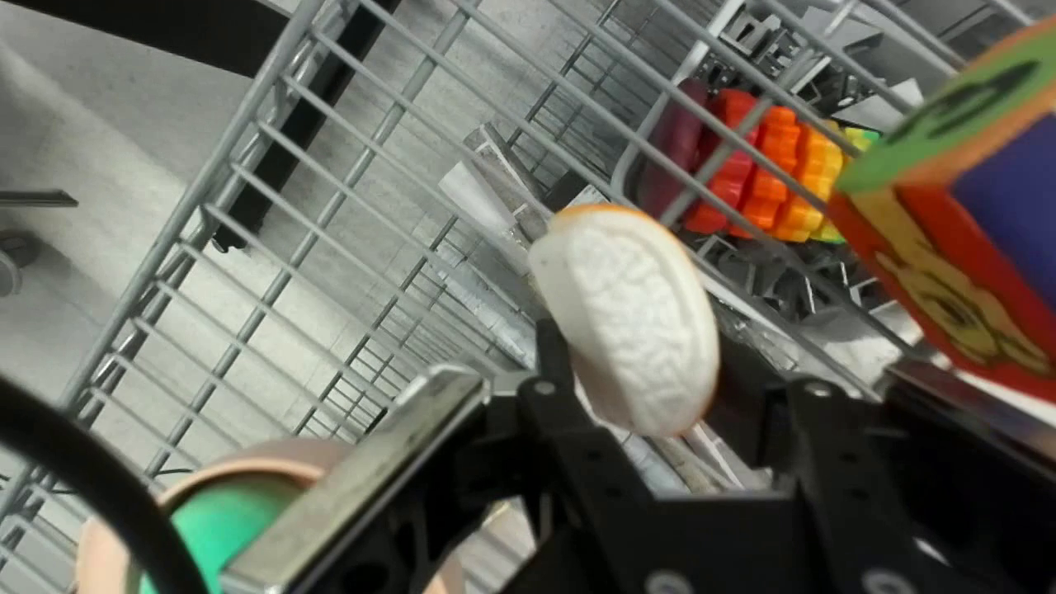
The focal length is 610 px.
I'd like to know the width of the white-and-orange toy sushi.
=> 3.6 cm
